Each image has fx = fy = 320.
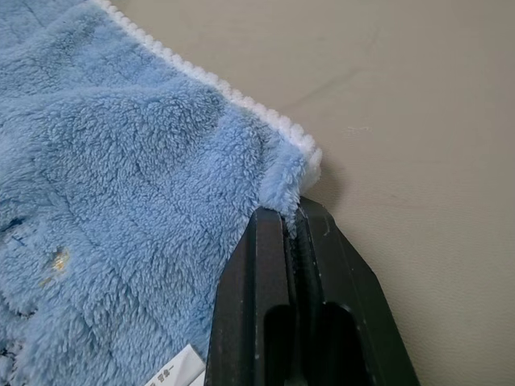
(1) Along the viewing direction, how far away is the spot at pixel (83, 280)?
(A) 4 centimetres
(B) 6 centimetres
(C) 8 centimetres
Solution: C
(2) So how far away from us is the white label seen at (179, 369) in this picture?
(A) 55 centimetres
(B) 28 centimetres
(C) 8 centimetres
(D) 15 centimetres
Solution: C
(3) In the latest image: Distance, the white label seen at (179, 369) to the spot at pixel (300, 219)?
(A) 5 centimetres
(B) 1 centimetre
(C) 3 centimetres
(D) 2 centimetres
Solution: A
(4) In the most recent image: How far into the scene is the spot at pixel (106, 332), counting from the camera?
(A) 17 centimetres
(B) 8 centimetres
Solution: B
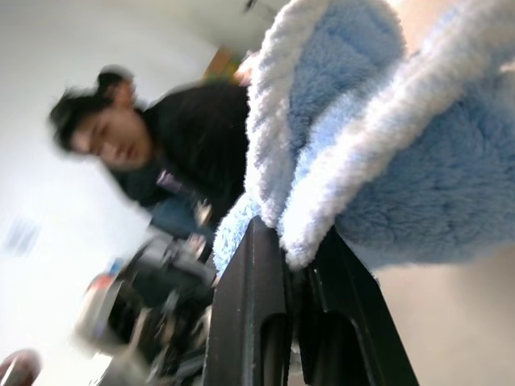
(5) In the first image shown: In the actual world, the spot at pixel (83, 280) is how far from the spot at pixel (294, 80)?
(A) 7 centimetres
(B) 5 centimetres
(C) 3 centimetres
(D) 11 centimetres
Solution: D
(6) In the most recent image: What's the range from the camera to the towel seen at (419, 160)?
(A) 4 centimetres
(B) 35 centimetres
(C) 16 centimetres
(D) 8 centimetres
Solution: D
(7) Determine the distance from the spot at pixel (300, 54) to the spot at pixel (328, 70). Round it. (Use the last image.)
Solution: 1 centimetre.
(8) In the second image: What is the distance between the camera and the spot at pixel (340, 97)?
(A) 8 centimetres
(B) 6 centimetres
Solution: A
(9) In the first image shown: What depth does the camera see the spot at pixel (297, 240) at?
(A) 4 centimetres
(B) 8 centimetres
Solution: B
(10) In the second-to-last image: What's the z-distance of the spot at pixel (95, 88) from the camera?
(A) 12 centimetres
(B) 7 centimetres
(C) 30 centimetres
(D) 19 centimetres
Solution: A
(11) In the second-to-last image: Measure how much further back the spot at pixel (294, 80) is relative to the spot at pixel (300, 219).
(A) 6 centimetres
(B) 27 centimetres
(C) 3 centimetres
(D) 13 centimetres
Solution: A
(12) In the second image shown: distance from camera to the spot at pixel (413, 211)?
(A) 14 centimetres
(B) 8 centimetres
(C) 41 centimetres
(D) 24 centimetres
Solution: B
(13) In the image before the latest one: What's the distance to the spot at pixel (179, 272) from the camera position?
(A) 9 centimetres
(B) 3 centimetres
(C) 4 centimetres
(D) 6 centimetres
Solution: A
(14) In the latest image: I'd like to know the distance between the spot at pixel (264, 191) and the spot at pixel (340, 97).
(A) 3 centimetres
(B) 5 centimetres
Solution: A
